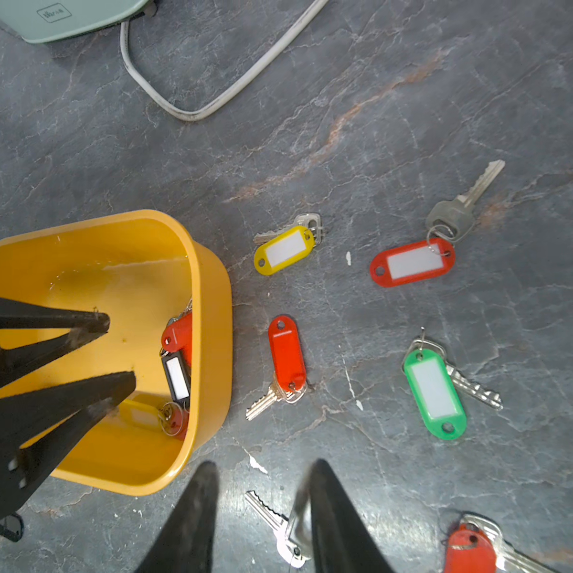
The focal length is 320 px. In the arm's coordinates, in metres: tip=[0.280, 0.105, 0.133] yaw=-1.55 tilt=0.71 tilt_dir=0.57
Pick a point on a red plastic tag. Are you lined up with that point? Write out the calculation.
Red plastic tag: at (283, 329)
Where the gripper would land if it went straight down: (346, 392)
Gap right in the picture ≈ -0.043 m
Gap up in the picture ≈ 0.038 m
Picture right, in the arm's axes = (cos(yaw), sin(yaw)) = (cos(-1.55), sin(-1.55)) = (0.021, -1.000)
Picture up, in the arm's axes = (-sin(yaw), cos(yaw)) = (1.000, 0.021)
Move = gap right · picture right + gap up · picture up = -0.043 · (0.021, -1.000) + 0.038 · (1.000, 0.021) = (0.037, 0.044) m
Target = tip + move = (0.280, 0.105) + (0.037, 0.044) = (0.317, 0.149) m
Length of the move = √(0.037² + 0.044²) = 0.057 m
Lined up (within 0.02 m)? 0.057 ≥ 0.02, so no
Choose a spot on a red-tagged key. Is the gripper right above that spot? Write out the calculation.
Red-tagged key: at (420, 261)
Where the gripper would land if it went straight down: (346, 392)
Gap right in the picture ≈ 0.048 m
Gap up in the picture ≈ 0.078 m
Picture right, in the arm's axes = (cos(yaw), sin(yaw)) = (cos(-1.55), sin(-1.55)) = (0.021, -1.000)
Picture up, in the arm's axes = (-sin(yaw), cos(yaw)) = (1.000, 0.021)
Move = gap right · picture right + gap up · picture up = 0.048 · (0.021, -1.000) + 0.078 · (1.000, 0.021) = (0.079, -0.046) m
Target = tip + move = (0.280, 0.105) + (0.079, -0.046) = (0.359, 0.059) m
Length of the move = √(0.079² + (-0.046)²) = 0.091 m
Lined up (within 0.02 m)? 0.091 ≥ 0.02, so no
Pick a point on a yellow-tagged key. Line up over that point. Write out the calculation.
Yellow-tagged key: at (290, 247)
Where the gripper would land if it went straight down: (346, 392)
Gap right in the picture ≈ -0.037 m
Gap up in the picture ≈ 0.093 m
Picture right, in the arm's axes = (cos(yaw), sin(yaw)) = (cos(-1.55), sin(-1.55)) = (0.021, -1.000)
Picture up, in the arm's axes = (-sin(yaw), cos(yaw)) = (1.000, 0.021)
Move = gap right · picture right + gap up · picture up = -0.037 · (0.021, -1.000) + 0.093 · (1.000, 0.021) = (0.092, 0.039) m
Target = tip + move = (0.280, 0.105) + (0.092, 0.039) = (0.372, 0.144) m
Length of the move = √(0.092² + 0.039²) = 0.100 m
Lined up before the move (within 0.02 m)? 0.100 ≥ 0.02, so no
